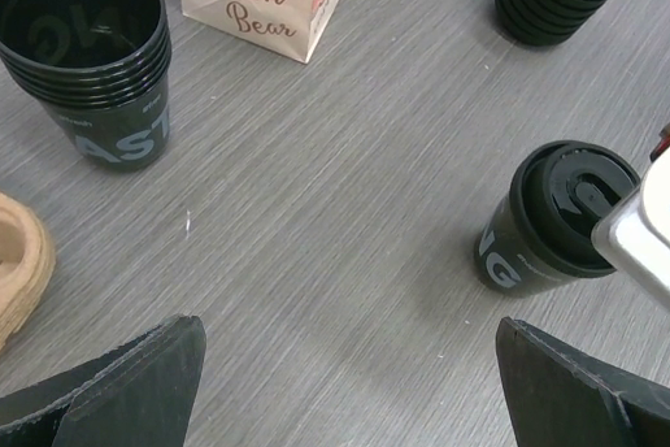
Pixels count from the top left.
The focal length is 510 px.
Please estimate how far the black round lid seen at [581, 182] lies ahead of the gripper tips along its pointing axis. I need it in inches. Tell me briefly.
Close to 6.0 inches.
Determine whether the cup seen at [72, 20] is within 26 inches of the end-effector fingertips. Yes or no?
Yes.
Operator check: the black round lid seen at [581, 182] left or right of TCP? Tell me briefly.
I'd say right.
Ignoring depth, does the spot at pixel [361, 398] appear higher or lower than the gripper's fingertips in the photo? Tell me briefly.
The spot at pixel [361, 398] is lower in the photo.
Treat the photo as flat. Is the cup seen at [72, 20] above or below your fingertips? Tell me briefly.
The cup seen at [72, 20] appears above the fingertips in the photo.
